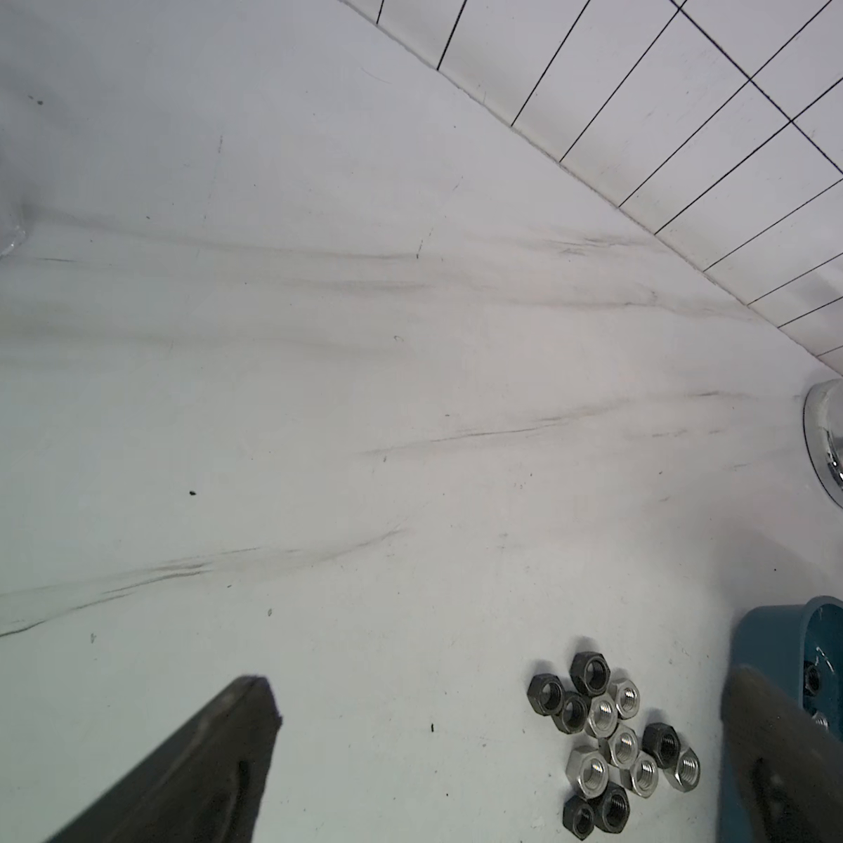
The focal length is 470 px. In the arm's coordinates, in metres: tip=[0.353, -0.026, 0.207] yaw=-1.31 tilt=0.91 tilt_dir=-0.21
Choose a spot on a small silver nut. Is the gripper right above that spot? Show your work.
Small silver nut: pixel (589, 774)
Spot straight below the gripper: (302, 624)
Gap right in the picture ≈ 0.189 m
Gap up in the picture ≈ -0.093 m
Picture right, in the arm's axes = (cos(yaw), sin(yaw)) = (cos(-1.31), sin(-1.31)) = (0.258, -0.966)
Picture up, in the arm's axes = (-sin(yaw), cos(yaw)) = (0.966, 0.258)
Move = gap right × picture right + gap up × picture up = 0.189 × (0.258, -0.966) + (-0.093) × (0.966, 0.258) = (-0.041, -0.207) m
Goal = tip + move = (0.353, -0.026) + (-0.041, -0.207) = (0.312, -0.233) m
Length of the move = √((-0.041)² + (-0.207)²) = 0.211 m
Lined up (within 0.02 m)? 0.211 ≥ 0.02, so no
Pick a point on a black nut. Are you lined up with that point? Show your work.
Black nut: pixel (589, 671)
Spot straight below the gripper: (302, 624)
Gap right in the picture ≈ 0.194 m
Gap up in the picture ≈ -0.036 m
Picture right, in the arm's axes = (cos(yaw), sin(yaw)) = (cos(-1.31), sin(-1.31)) = (0.258, -0.966)
Picture up, in the arm's axes = (-sin(yaw), cos(yaw)) = (0.966, 0.258)
Move = gap right × picture right + gap up × picture up = 0.194 × (0.258, -0.966) + (-0.036) × (0.966, 0.258) = (0.015, -0.197) m
Goal = tip + move = (0.353, -0.026) + (0.015, -0.197) = (0.368, -0.223) m
Length of the move = √(0.015² + (-0.197)²) = 0.198 m
Lined up (within 0.02 m)? 0.198 ≥ 0.02, so no
